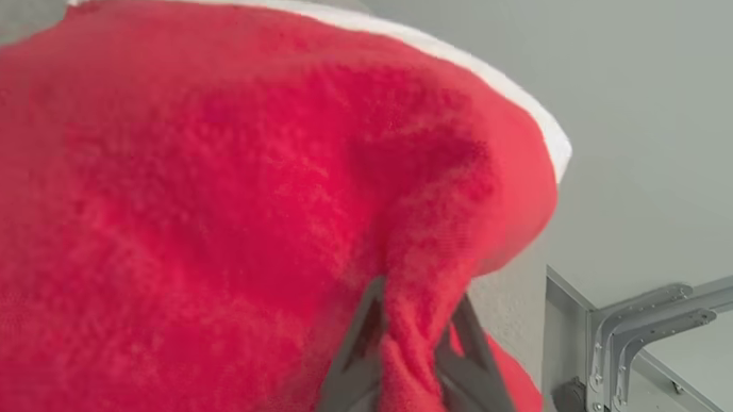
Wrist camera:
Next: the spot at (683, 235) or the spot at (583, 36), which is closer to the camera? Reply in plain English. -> The spot at (583, 36), it seems.
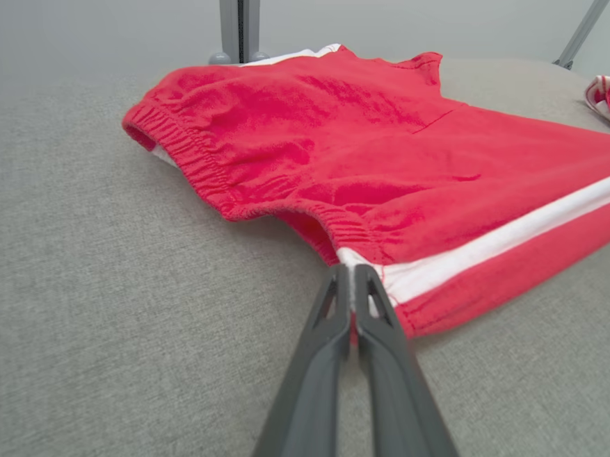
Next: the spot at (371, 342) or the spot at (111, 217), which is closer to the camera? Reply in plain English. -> The spot at (371, 342), it seems.
